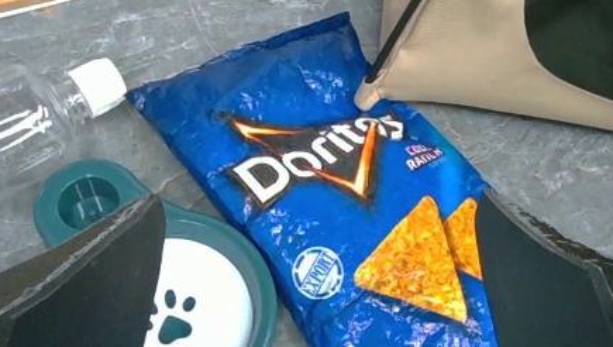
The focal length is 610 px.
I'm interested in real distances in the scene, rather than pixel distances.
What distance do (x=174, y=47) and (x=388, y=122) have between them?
170 mm

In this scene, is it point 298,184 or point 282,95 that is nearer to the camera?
point 298,184

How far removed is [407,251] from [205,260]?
0.116 meters

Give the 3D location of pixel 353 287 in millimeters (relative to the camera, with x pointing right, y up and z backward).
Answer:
(26, -62, -340)

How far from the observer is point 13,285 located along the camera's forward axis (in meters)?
0.093

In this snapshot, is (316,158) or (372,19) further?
(372,19)

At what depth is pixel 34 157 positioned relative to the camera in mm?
386

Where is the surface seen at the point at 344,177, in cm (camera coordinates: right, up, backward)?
(2.3, -0.2, -37.3)

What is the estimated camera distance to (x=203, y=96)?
0.392 metres

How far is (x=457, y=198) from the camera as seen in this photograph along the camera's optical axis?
385mm

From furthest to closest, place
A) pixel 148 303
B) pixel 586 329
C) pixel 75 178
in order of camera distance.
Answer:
pixel 75 178 → pixel 148 303 → pixel 586 329

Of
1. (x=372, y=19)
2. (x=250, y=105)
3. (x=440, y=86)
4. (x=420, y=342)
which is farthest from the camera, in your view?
(x=372, y=19)

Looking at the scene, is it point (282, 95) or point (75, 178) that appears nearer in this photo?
point (75, 178)

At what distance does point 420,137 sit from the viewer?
1.390ft

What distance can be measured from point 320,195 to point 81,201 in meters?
0.141

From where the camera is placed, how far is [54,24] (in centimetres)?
45.0

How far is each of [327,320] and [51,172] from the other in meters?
0.198

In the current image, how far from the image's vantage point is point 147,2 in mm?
471

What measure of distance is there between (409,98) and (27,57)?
0.901 feet

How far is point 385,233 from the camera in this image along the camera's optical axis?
1.164 feet

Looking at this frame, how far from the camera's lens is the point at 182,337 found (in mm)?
341

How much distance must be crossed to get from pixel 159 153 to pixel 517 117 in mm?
270

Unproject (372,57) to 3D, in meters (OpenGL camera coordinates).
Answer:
(0.052, 0.092, -0.474)
